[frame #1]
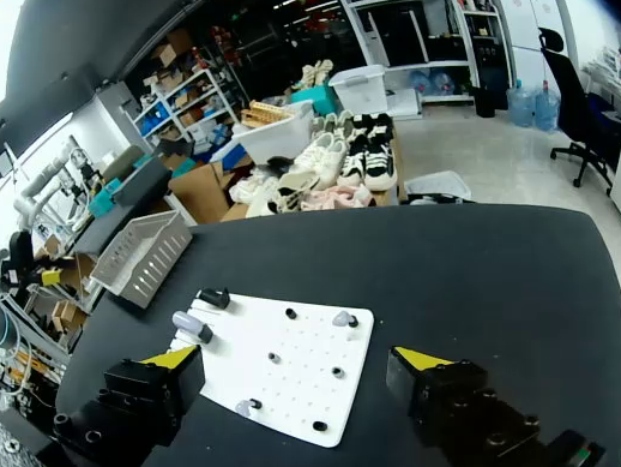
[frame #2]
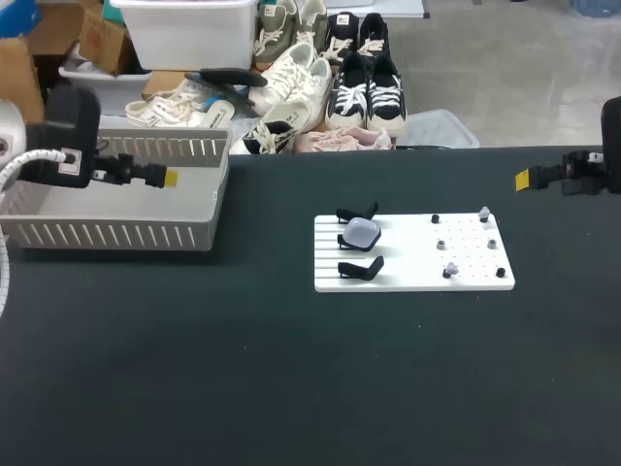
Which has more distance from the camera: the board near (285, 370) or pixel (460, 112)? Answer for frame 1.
pixel (460, 112)
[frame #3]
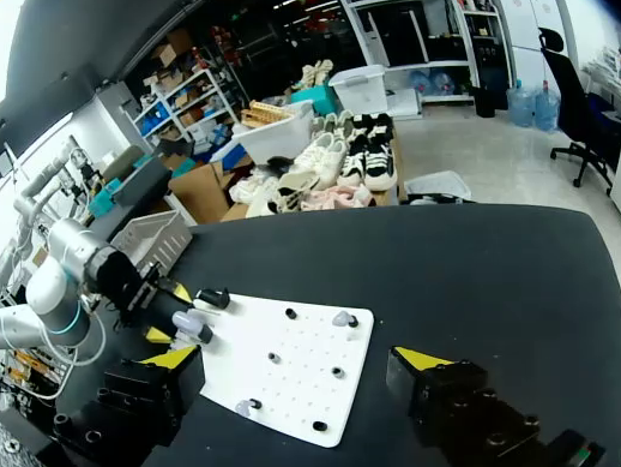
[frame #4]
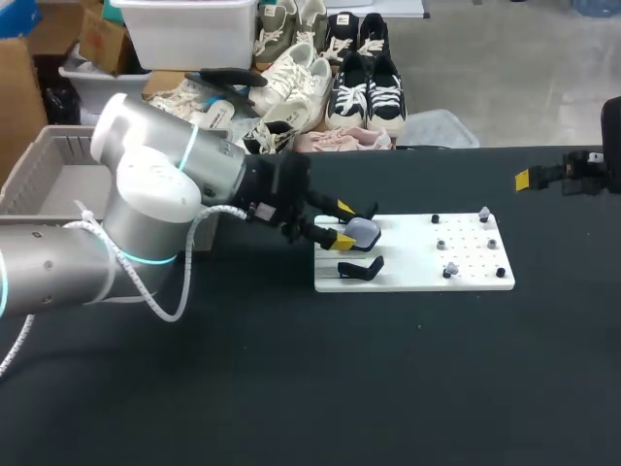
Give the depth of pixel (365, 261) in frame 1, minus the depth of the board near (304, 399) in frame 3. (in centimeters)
11.8 cm
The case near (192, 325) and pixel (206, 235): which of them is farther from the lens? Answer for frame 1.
pixel (206, 235)
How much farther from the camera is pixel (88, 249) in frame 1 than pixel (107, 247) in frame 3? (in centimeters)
85.3 cm
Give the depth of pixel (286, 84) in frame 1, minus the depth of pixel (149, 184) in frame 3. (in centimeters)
204.6 cm
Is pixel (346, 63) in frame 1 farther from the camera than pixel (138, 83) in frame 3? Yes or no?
no
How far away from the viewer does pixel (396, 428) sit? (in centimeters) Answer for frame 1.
17.6 cm
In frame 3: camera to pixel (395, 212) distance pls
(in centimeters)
38.5 cm
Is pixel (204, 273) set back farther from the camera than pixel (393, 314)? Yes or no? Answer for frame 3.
yes
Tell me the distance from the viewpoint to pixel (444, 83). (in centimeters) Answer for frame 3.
221.2 cm
